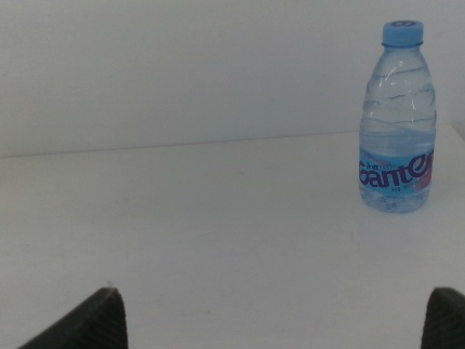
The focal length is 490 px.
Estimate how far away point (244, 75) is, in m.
0.592
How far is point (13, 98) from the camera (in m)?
0.626
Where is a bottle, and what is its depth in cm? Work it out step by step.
Pixel: (398, 118)
Opposite edges: (362, 116), (435, 116)
Apparent size = 435 − 362 = 73 px
Physical size ≈ 5.9 cm
Depth = focal length × physical size ÷ apparent size = 490 × 5.9 ÷ 73 = 39.6 cm
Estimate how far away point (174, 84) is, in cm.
60.4
